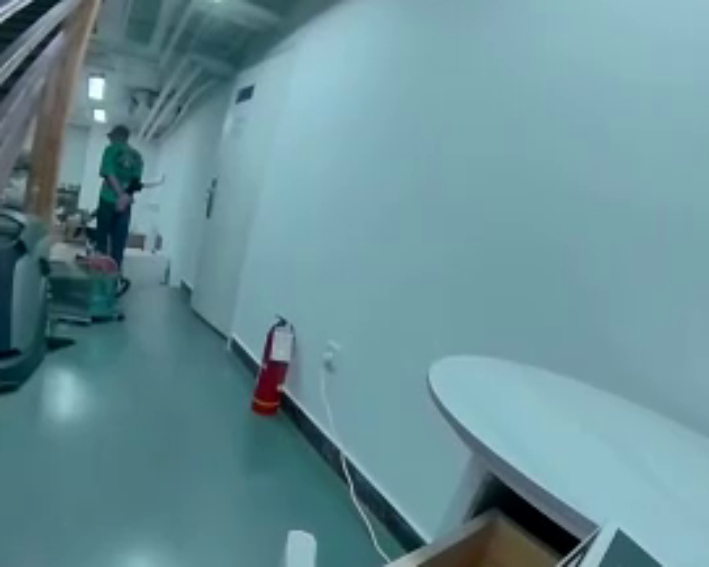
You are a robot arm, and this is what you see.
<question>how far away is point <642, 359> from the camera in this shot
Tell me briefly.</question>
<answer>The depth is 0.72 meters.</answer>
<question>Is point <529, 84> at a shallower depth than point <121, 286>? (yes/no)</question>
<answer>yes</answer>
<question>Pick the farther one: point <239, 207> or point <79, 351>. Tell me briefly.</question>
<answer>Point <239, 207>, by depth.</answer>
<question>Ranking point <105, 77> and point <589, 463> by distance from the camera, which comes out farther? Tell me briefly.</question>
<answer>point <105, 77></answer>
